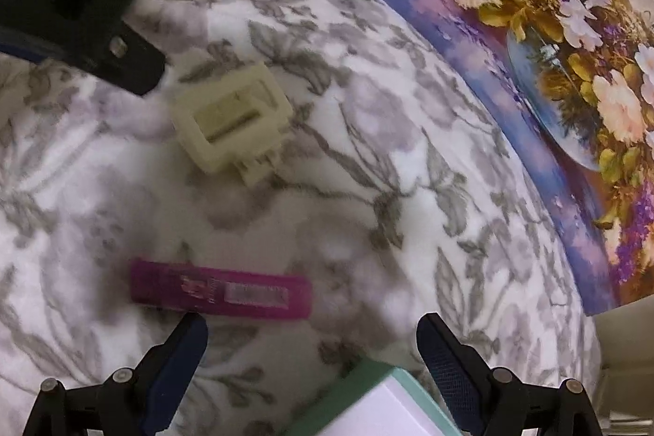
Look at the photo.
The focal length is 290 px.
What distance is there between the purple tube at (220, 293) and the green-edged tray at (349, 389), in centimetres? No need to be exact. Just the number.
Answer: 7
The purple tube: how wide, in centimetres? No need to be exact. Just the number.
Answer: 2
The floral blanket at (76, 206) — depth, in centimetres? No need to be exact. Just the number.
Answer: 10
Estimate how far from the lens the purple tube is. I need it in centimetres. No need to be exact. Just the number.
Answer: 11
